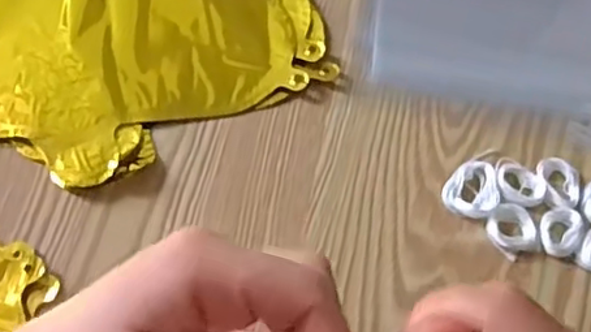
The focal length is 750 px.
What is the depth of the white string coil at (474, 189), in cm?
43.7
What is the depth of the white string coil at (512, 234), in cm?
42.6
